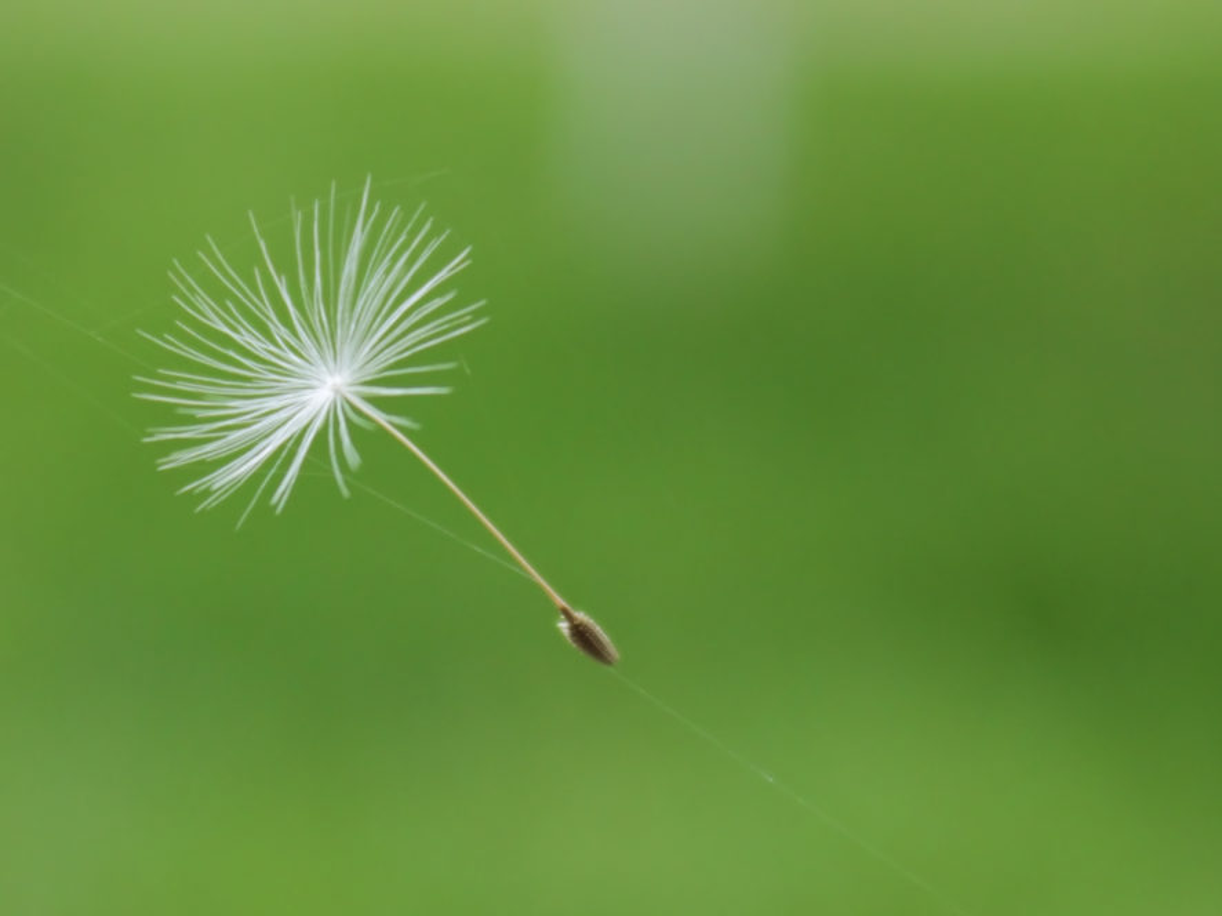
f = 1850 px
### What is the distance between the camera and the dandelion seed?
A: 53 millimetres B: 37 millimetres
A

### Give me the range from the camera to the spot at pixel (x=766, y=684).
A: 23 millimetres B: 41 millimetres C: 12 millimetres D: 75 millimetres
D

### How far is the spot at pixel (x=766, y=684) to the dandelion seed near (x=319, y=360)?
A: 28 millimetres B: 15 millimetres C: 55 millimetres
A

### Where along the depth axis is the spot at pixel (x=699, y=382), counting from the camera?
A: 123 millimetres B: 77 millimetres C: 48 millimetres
B

